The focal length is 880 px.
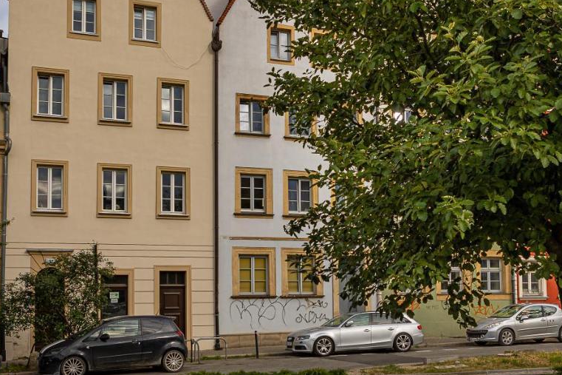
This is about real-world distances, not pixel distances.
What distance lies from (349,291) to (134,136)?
74.5 feet

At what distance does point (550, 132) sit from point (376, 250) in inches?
103

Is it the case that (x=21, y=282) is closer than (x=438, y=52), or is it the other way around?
(x=438, y=52)

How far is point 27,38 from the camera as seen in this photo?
31.6 meters

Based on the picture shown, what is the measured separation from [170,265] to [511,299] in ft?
54.0

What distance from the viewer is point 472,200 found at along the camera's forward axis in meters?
8.36

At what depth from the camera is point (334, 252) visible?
36.8 ft

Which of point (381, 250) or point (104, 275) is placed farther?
point (104, 275)

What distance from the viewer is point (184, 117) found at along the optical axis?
33.8 meters

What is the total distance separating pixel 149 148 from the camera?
1304 inches

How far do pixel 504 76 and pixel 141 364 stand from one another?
62.3 ft

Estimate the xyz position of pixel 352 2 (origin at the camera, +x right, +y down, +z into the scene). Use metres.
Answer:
(0.86, -2.23, 10.51)

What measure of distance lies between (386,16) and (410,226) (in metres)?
2.44

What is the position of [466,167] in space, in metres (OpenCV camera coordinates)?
(1.79, -0.19, 8.42)

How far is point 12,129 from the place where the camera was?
30.9 m

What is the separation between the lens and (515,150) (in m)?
7.87

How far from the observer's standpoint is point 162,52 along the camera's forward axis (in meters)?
33.8

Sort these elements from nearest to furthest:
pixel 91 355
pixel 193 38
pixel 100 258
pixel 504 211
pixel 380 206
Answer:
1. pixel 504 211
2. pixel 380 206
3. pixel 91 355
4. pixel 100 258
5. pixel 193 38

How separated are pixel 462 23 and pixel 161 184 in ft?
81.6

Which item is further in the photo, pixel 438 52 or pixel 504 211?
pixel 438 52

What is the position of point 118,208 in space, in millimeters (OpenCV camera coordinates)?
(-5904, 767, 32512)

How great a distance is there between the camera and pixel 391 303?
9.75 m

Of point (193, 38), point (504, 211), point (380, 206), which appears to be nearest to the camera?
point (504, 211)
